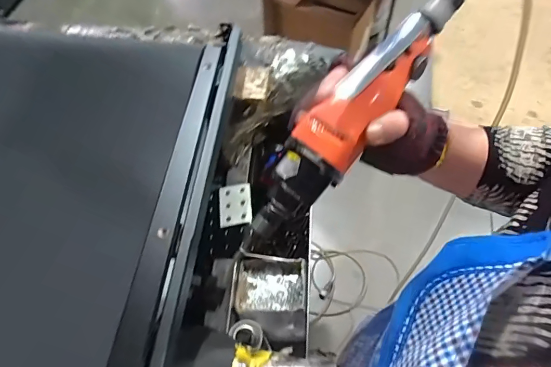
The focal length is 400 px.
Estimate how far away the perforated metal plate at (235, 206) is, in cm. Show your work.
Opposite edges: (235, 184), (235, 226)
Physical size ≈ 7.3 cm
Size in pixels = 226 − 184 = 42 px
Distance = focal length × physical size ÷ size in pixels = 400 × 7.3 ÷ 42 = 69.5 cm
